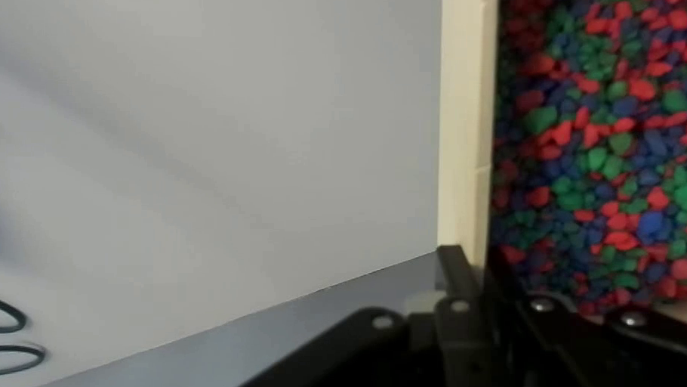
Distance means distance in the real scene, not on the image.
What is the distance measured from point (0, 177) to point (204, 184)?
18.7 centimetres

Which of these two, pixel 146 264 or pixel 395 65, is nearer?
pixel 395 65

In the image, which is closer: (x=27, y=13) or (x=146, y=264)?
(x=27, y=13)

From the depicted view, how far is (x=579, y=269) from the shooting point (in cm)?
21.1

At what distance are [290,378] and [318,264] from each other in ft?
1.61

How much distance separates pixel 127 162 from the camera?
490mm

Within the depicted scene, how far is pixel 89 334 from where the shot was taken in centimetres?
79.6

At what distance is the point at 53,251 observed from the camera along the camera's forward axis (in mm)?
620

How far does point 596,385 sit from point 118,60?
0.39 meters

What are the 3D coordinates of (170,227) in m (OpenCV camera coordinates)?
(-0.171, 0.034, 0.561)

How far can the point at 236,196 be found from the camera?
0.51m

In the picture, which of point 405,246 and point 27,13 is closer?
point 27,13

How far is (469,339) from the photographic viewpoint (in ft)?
0.35

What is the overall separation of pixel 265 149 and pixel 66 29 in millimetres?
159

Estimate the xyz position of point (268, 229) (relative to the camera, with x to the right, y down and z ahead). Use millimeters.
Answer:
(-73, 36, 549)

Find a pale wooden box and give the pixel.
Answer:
(464, 90)

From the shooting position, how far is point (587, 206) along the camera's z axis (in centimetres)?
20.5

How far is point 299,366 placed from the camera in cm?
10.4
